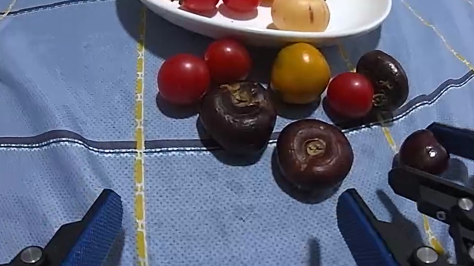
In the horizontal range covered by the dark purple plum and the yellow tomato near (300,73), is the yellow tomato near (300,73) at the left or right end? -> Left
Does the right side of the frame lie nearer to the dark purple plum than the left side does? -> Yes
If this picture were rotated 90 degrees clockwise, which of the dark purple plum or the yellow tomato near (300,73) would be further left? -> The dark purple plum
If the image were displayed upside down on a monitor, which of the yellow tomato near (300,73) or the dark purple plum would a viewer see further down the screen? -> The yellow tomato
